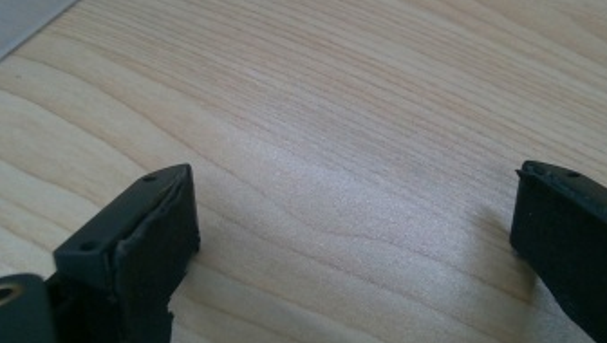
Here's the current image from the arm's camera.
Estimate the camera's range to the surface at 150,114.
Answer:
12.1 cm
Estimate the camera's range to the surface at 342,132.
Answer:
11.5 cm
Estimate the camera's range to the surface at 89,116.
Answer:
12.2 cm
